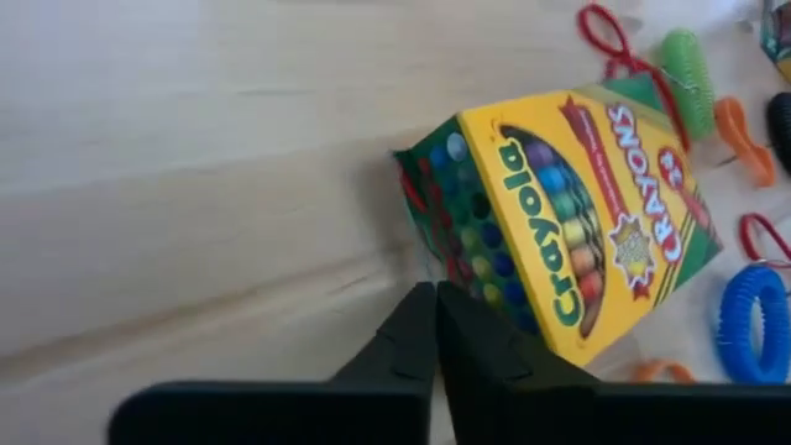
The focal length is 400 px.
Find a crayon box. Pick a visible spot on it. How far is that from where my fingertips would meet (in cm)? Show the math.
Where the fingertips would meet: at (436, 296), depth ≈ 11.0 cm
Crayon box: at (559, 210), depth ≈ 10.6 cm
Ahead = object depth - fingertip depth = 10.6 - 11.0 = -0.4 cm
Right of the fingertips ≈ 3.2 cm
Down from the fingertips ≈ -2.3 cm
Straight-line distance = sqrt(ahead^2 + right^2 + down^2) = sqrt((-0.4)^2 + 3.2^2 + (-2.3)^2) = 4.0 cm
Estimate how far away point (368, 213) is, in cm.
11.4
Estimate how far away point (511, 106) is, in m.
0.108
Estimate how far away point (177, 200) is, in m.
0.093
